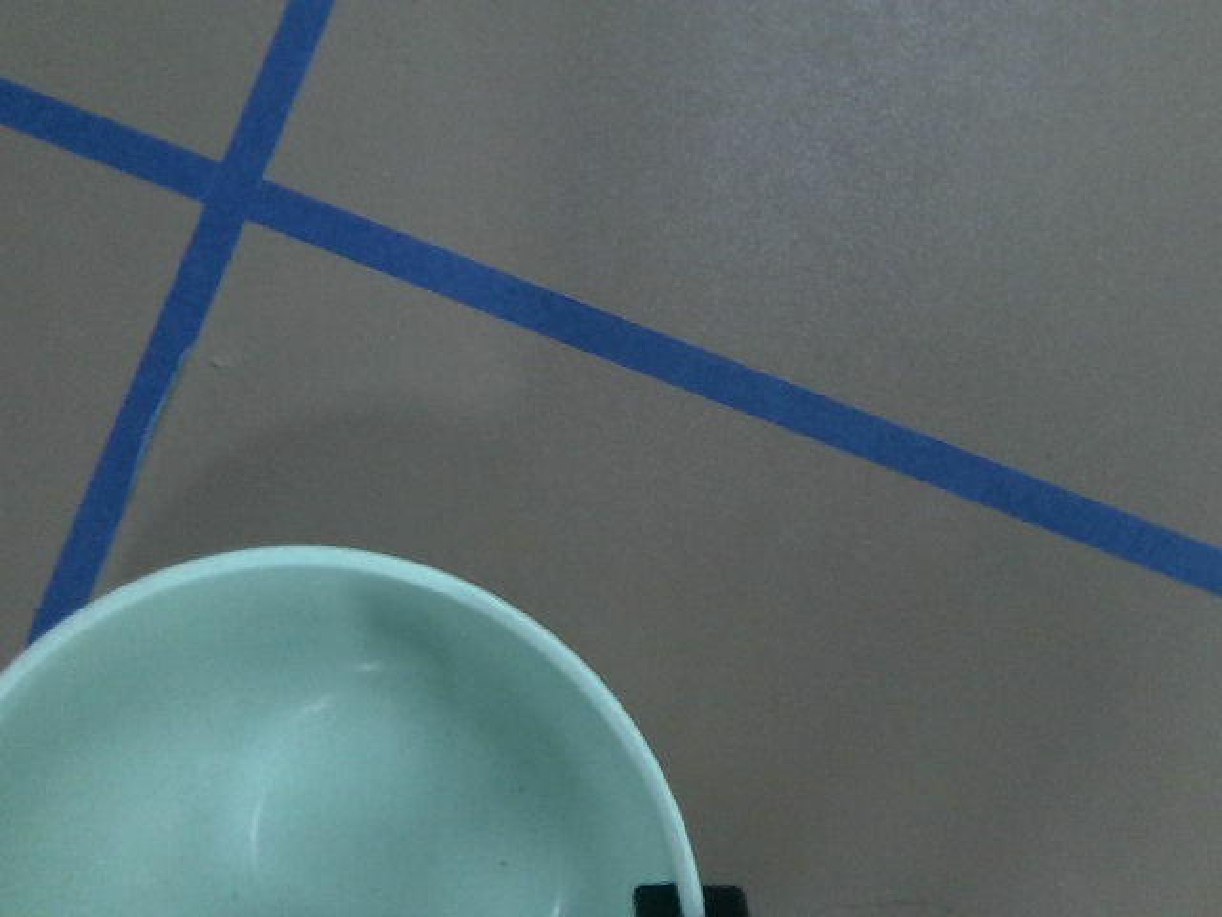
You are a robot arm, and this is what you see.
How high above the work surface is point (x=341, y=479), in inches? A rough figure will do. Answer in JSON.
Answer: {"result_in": 0}
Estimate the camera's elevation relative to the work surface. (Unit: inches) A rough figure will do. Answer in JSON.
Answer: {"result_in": 8}
